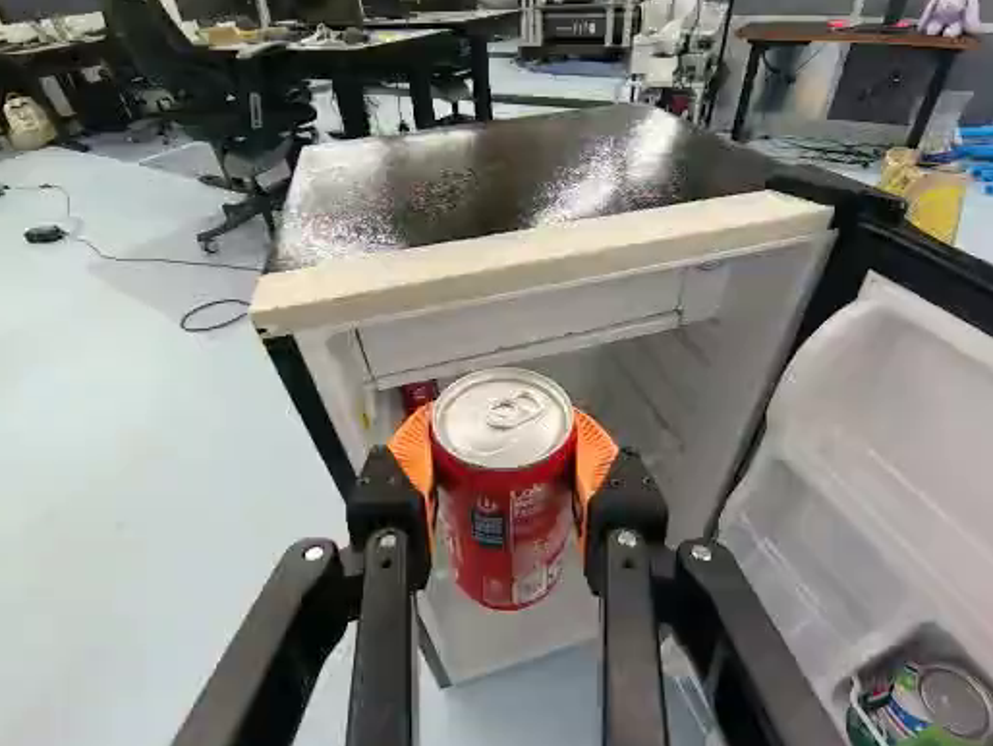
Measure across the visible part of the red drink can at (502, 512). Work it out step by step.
Physical size ≈ 9.5 cm
Edge pixels: (502, 368), (502, 609)
Size in pixels = 609 - 368 = 241 px
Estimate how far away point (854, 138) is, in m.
2.776
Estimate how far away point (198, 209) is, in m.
2.634
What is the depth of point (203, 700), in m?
0.088
